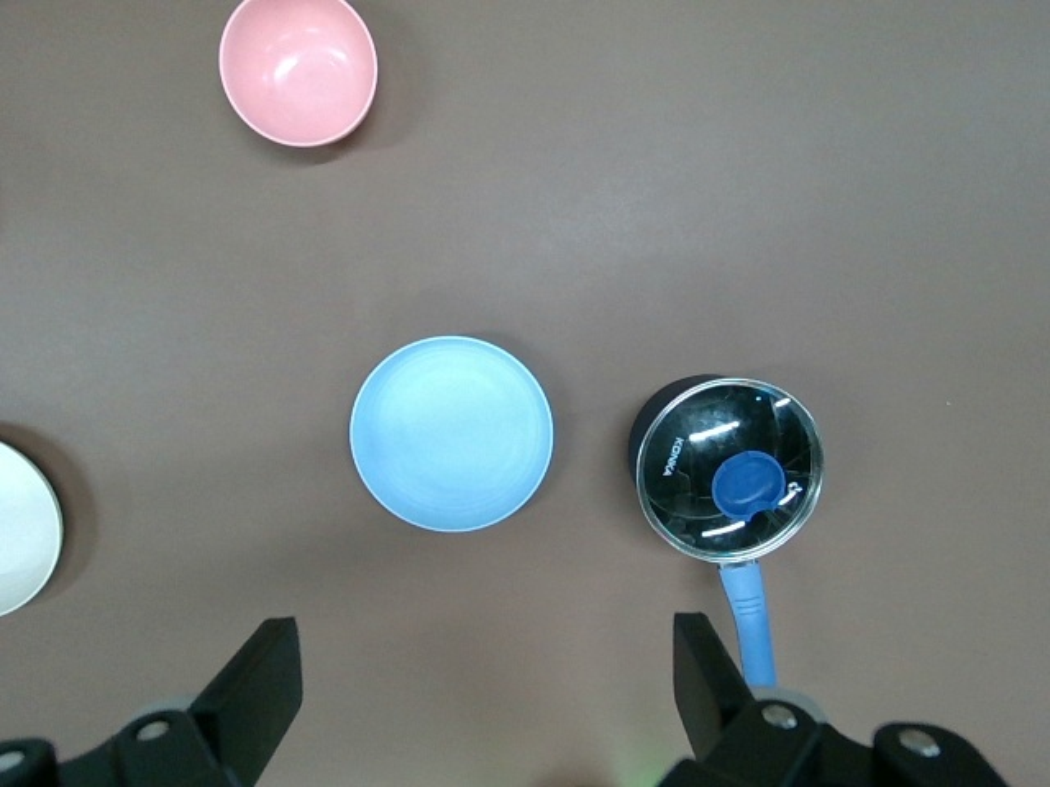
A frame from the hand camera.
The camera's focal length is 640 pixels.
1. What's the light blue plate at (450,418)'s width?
approx. 20.0 cm
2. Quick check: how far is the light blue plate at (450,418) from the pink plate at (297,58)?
approx. 36.9 cm
